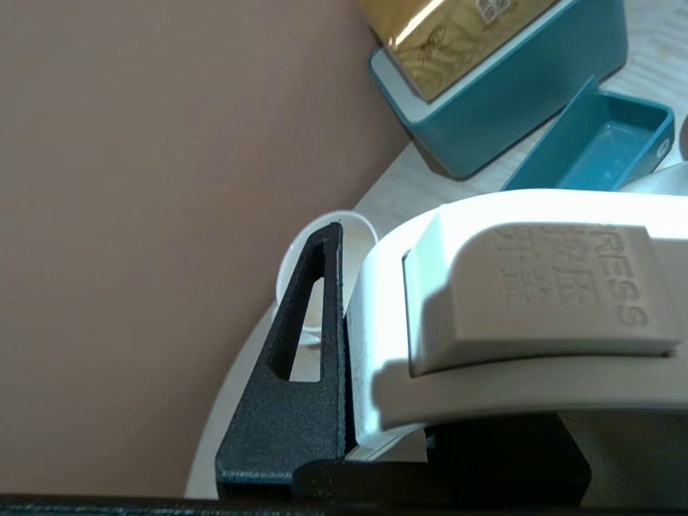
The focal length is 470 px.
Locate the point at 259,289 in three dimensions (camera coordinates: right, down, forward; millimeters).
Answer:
(-90, 34, 493)

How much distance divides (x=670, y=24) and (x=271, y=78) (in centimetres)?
31.8

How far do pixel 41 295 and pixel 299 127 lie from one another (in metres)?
0.265

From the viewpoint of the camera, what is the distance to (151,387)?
0.484 metres

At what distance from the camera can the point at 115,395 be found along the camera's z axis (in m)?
0.467

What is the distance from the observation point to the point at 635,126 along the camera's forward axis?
338 millimetres

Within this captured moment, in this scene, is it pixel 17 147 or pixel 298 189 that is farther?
pixel 298 189

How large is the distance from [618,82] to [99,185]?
1.380 feet

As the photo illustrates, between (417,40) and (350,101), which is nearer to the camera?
(417,40)

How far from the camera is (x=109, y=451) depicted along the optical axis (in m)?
0.495

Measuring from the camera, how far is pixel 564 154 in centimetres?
34.9

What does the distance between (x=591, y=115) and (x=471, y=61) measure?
9.9 cm

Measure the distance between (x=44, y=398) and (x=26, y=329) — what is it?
0.081 m

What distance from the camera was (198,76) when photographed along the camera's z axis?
36.7 cm

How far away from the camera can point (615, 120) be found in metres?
0.347

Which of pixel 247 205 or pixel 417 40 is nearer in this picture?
pixel 417 40

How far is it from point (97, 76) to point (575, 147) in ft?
1.168

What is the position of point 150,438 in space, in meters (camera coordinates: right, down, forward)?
(-0.218, 0.203, 0.515)

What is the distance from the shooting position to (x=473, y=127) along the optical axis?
0.368m

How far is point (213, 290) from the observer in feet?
1.524

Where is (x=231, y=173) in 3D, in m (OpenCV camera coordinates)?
(-0.102, -0.076, 0.417)
